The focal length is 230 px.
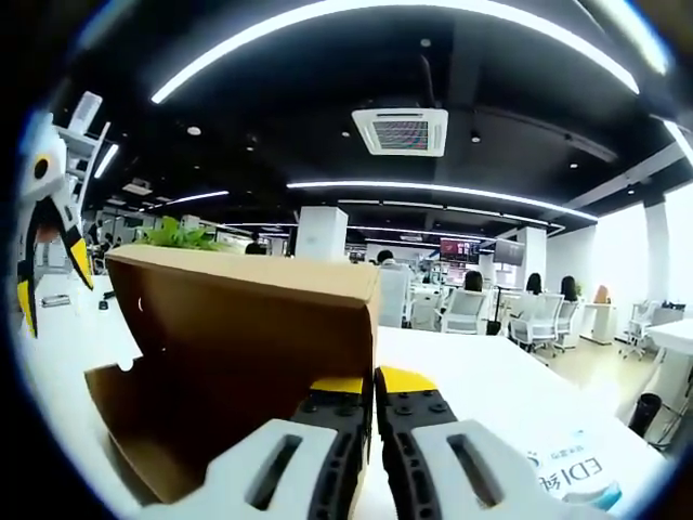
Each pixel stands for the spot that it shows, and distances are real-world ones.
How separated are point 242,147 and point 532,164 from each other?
14.396 ft

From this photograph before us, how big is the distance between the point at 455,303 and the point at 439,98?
222.3 centimetres

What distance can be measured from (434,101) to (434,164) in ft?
4.277

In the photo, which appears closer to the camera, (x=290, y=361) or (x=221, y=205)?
(x=290, y=361)

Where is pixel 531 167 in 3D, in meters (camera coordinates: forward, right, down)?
(2.527, 2.533, -1.475)

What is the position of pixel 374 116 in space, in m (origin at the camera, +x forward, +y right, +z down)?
(1.999, 0.107, -1.534)

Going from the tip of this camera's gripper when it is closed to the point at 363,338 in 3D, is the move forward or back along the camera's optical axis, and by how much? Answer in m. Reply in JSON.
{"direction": "back", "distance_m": 0.036}

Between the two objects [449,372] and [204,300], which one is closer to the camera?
[204,300]

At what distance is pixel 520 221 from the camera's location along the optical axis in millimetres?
4418

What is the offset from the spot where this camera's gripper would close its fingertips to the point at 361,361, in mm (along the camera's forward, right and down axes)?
(-33, -12, -13)

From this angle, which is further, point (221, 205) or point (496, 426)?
point (221, 205)

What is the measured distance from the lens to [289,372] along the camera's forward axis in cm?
10.2

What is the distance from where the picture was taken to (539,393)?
33.1 cm

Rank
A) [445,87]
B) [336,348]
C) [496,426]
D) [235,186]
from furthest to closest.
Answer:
[235,186]
[445,87]
[496,426]
[336,348]

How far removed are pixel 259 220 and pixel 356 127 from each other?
3490 mm

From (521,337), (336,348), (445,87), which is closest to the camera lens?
(336,348)

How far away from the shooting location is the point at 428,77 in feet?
4.879

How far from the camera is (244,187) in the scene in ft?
13.268

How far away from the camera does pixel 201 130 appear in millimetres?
2197

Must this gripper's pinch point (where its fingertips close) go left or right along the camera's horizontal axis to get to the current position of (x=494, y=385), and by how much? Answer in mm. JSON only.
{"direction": "right", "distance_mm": 291}

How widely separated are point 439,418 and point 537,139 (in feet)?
10.850

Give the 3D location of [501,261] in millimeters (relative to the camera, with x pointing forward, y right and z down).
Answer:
(2921, 2032, -46)

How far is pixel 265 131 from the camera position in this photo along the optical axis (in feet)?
8.188

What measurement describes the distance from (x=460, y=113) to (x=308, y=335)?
2755 mm

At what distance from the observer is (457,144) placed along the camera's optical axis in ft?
8.314

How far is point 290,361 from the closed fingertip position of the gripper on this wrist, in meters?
0.055

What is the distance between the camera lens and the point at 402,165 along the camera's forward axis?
3277 mm
